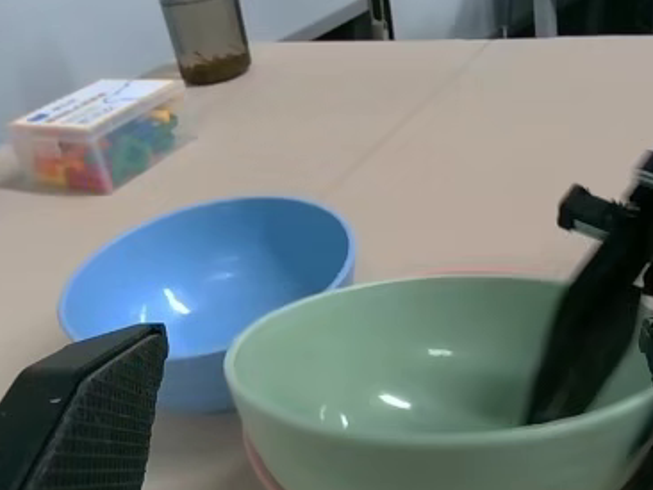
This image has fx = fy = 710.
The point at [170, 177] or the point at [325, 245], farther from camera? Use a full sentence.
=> Between the point at [325, 245] and the point at [170, 177], the one that lies farther from the camera is the point at [170, 177].
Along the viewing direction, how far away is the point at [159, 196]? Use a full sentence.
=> Seen from the camera, the point at [159, 196] lies at a depth of 54.7 cm.
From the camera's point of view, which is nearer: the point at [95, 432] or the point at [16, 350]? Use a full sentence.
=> In the depth comparison of the point at [95, 432] and the point at [16, 350], the closer one is the point at [95, 432].
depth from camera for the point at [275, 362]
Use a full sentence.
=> The distance from the camera to the point at [275, 362] comes out to 24.8 cm.
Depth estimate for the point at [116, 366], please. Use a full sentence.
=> From where the picture was taken, the point at [116, 366] is about 8.2 cm away.
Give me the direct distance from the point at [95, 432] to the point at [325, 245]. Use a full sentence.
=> The 3D distance between the point at [95, 432] and the point at [325, 245] comes to 27.2 cm.
